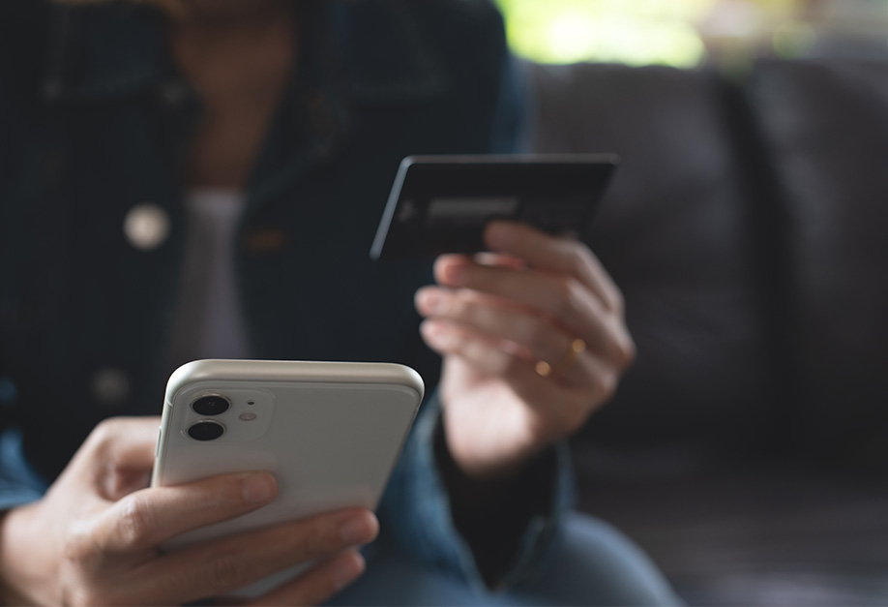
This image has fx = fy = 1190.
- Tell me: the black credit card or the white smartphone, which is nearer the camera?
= white smartphone
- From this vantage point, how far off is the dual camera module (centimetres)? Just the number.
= 34.0
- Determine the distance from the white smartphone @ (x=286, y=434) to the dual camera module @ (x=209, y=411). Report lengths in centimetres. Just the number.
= 2.8
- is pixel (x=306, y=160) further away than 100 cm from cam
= no
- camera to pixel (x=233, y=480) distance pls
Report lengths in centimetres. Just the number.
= 35.7
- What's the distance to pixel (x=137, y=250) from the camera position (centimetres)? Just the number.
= 50.0
